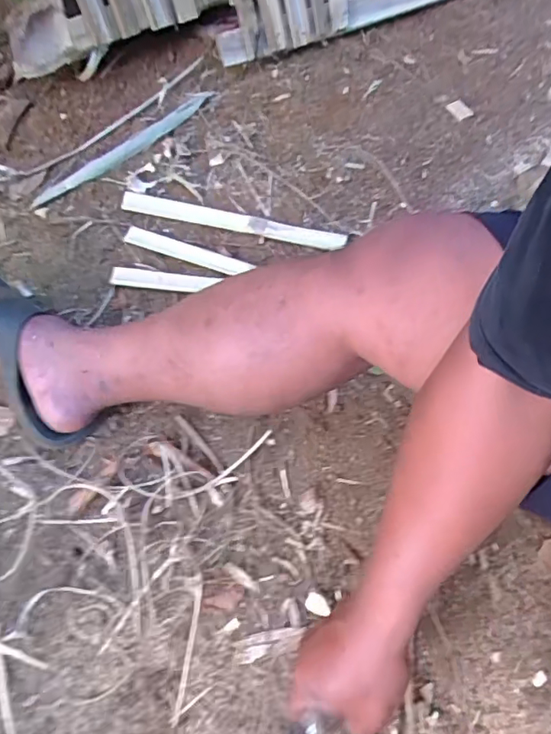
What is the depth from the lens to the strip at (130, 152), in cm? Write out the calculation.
Opposite edges: (33, 209), (214, 93)
Actual size across the line of sight ≈ 32.7 cm
Size in pixels = √((214 − 33)² + (209 − 93)²) = 215 px
Focal length ≈ 530 px
Depth = focal length × actual size ÷ size in pixels = 530 × 32.7 ÷ 215 = 80.6 cm
